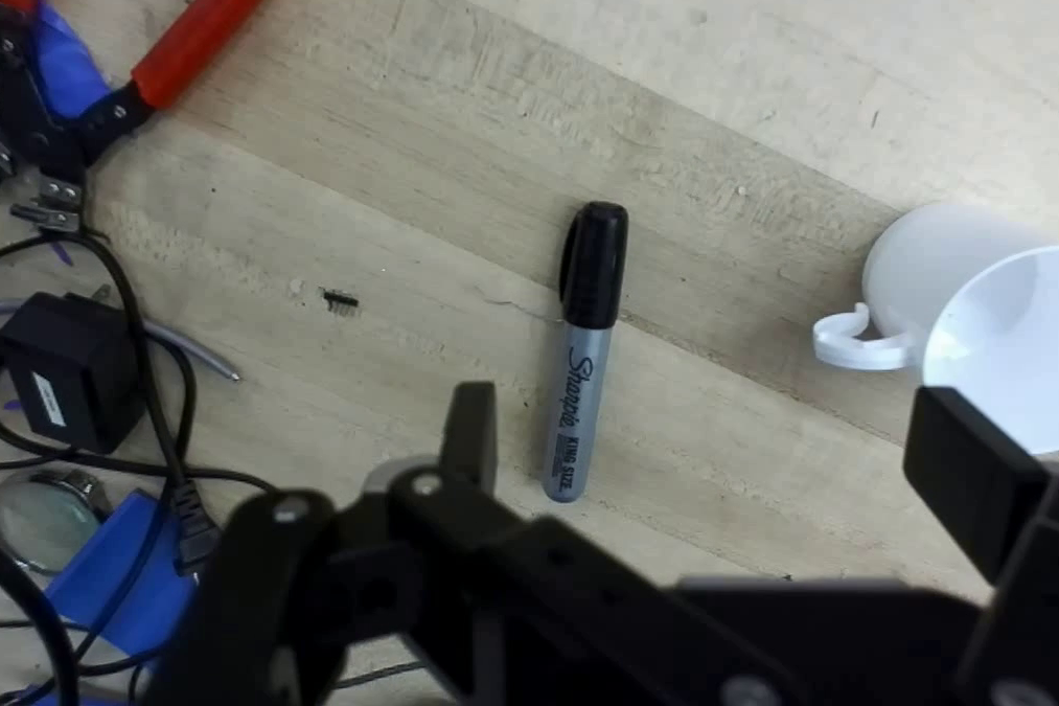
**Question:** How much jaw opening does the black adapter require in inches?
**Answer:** ~2.8 inches

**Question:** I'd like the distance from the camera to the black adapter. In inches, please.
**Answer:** ~12.2 inches

